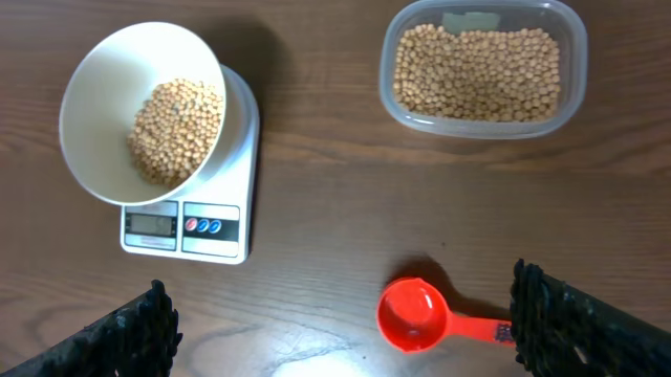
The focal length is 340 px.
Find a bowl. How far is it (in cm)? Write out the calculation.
Location: (546, 15)
Endpoints: (380, 69), (586, 69)
Apparent size = 586 - 380 = 206 px
Real size ≈ 16.3 cm
Depth = focal length * real size / apparent size = 340 * 16.3 / 206 = 26.9 cm
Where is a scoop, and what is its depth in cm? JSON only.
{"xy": [417, 319], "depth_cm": 32.4}
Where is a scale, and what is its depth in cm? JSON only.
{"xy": [190, 226], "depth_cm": 36.8}
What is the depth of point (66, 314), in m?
0.40
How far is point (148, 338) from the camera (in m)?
0.09
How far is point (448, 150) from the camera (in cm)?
34.7
